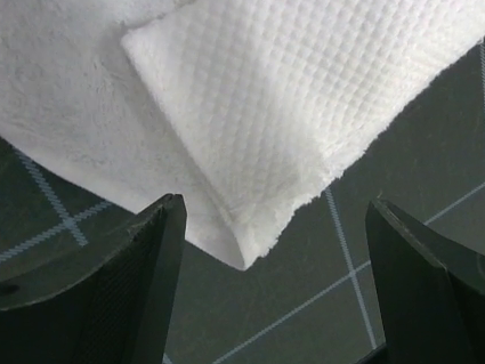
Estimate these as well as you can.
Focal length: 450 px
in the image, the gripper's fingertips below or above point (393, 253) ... above
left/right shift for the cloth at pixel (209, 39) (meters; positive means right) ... -0.020
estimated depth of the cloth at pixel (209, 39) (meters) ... 0.139
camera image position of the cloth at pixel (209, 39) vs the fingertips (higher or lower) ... higher
